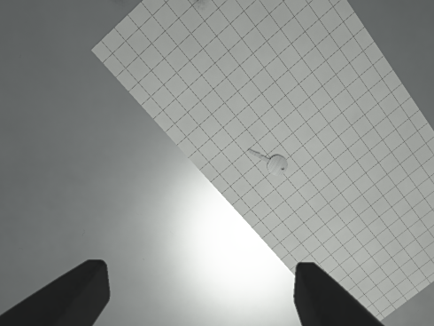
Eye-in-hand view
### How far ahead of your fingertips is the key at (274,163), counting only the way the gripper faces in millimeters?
282mm.

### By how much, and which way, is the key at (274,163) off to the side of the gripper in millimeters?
Right by 70mm.

